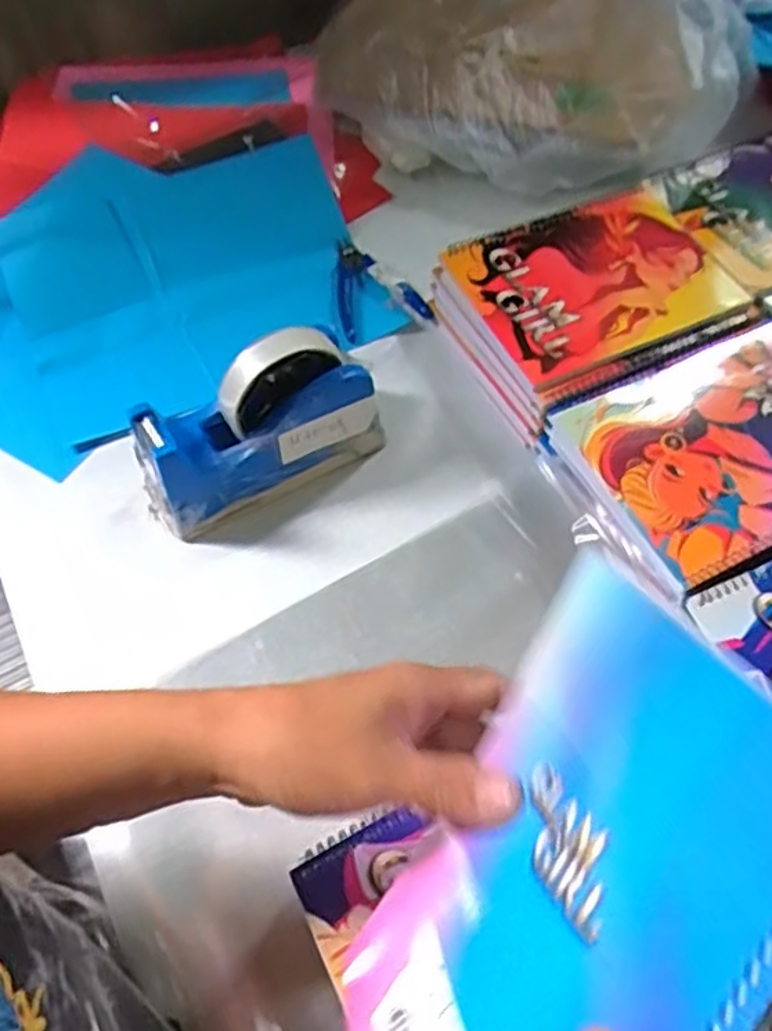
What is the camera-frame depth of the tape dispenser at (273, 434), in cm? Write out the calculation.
Edges: (144, 487), (372, 379)
Actual size across the view: about 16.7 cm
Size in the image = sqrt((372 - 144)^2 + (487 - 379)^2) = 252 px
Focal length: about 790 px
Distance = focal length * actual size / size in the image = 790 * 16.7 / 252 = 52.4 cm
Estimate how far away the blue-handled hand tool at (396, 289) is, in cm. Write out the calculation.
Edges: (352, 242), (353, 346)
Actual size across the view: about 8.6 cm
Size in the image = sqrt((353 - 352)^2 + (346 - 242)^2) = 104 px
Distance = focal length * actual size / size in the image = 790 * 8.6 / 104 = 65.3 cm
